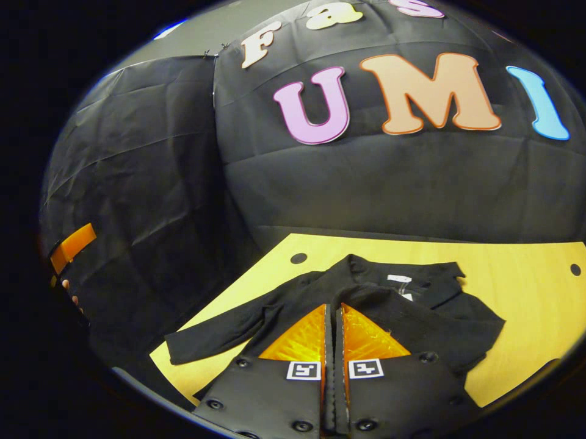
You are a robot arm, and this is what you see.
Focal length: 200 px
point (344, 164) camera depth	629 mm
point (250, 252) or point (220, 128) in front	point (220, 128)
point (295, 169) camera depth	755 mm
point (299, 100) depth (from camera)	600 mm
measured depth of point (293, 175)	775 mm
